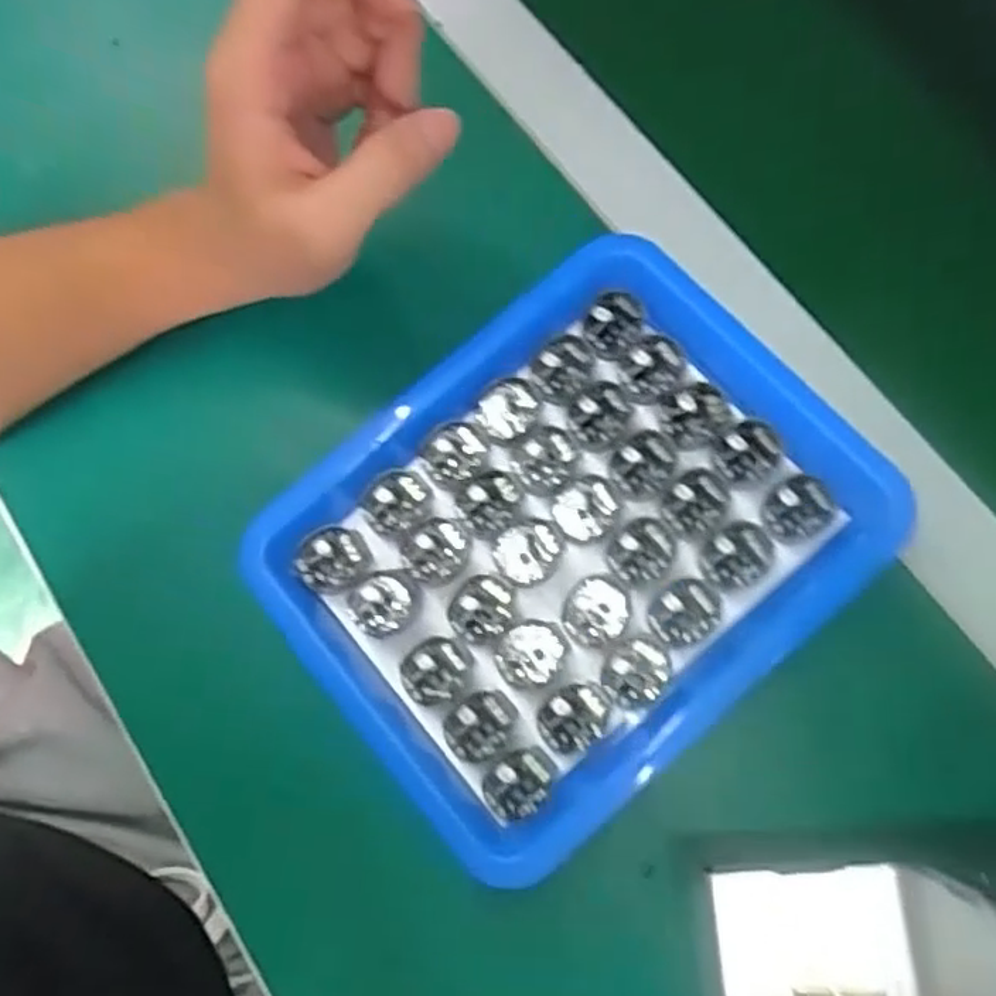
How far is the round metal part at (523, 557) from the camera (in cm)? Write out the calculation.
Edges: (491, 552), (563, 552)
Actual span: about 2.8 cm
Apparent span = 563 - 491 = 72 px
Focal length: about 880 px
Distance from the camera = focal length * actual span / apparent span = 880 * 2.8 / 72 = 34.2 cm
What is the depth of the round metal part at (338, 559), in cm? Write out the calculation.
Edges: (293, 561), (373, 561)
Actual span: about 3.2 cm
Apparent span = 373 - 293 = 80 px
Distance from the camera = focal length * actual span / apparent span = 880 * 3.2 / 80 = 35.2 cm
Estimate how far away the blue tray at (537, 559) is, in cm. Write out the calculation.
Edges: (361, 739), (780, 359)
Actual span: about 22.3 cm
Apparent span = sqrt((780 - 361)^2 + (739 - 359)^2) = 566 px
Distance from the camera = focal length * actual span / apparent span = 880 * 22.3 / 566 = 34.7 cm
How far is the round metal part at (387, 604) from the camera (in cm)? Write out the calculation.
Edges: (346, 603), (420, 603)
Actual span: about 2.9 cm
Apparent span = 420 - 346 = 74 px
Distance from the camera = focal length * actual span / apparent span = 880 * 2.9 / 74 = 34.5 cm
